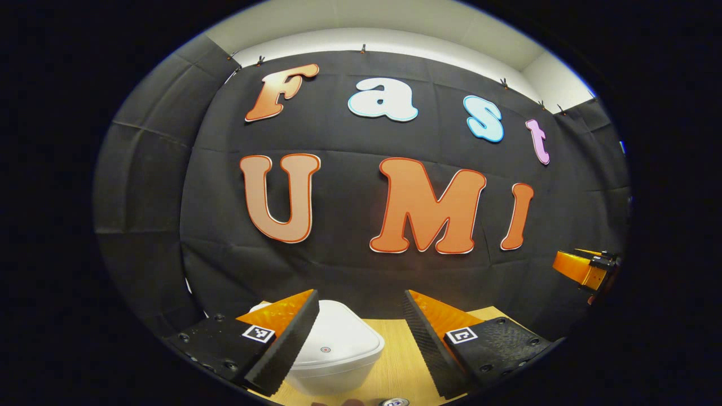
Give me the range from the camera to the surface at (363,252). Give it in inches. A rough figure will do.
23 in
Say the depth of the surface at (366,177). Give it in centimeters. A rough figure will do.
54 cm
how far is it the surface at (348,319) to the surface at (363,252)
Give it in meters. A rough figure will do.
0.27 m
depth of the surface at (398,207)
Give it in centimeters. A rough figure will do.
55 cm
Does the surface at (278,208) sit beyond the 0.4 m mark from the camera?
yep
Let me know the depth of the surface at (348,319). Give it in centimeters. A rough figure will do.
34 cm
